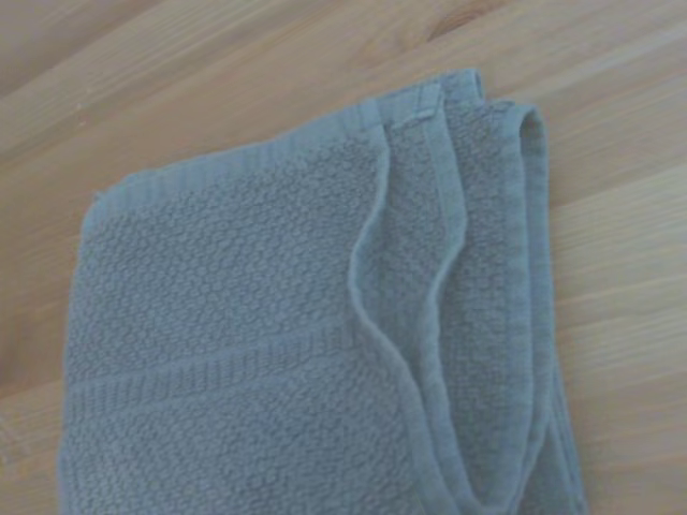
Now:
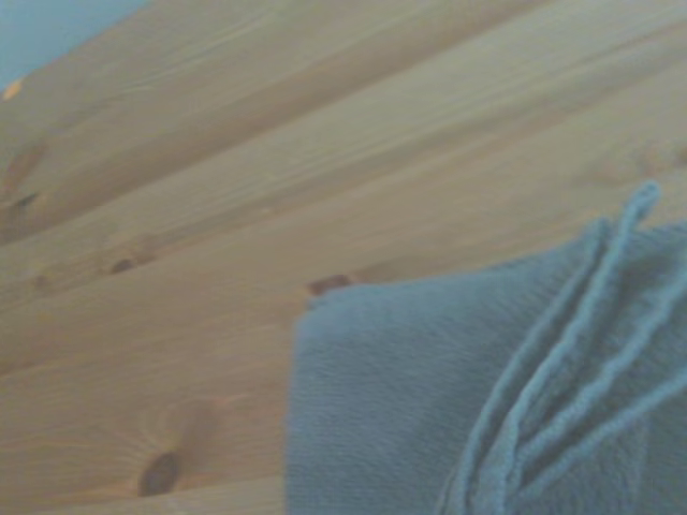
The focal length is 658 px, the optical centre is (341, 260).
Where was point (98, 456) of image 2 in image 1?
out of view
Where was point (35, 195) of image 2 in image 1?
out of view
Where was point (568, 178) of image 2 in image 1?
[338, 63]
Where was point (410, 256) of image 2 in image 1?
[203, 153]
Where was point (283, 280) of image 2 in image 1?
[93, 189]
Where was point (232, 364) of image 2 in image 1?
[46, 275]
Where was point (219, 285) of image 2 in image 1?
[36, 201]
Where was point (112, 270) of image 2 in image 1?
out of view
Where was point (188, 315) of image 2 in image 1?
[8, 233]
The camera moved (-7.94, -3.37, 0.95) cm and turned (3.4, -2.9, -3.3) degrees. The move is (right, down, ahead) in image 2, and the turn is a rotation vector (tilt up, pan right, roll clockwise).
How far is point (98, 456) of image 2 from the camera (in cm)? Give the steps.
Match in image 1: out of view, so can't triangulate
Estimated depth ≈ 36.2 cm
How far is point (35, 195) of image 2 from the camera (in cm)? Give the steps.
Match in image 1: out of view, so can't triangulate
Estimated depth ≈ 48.7 cm
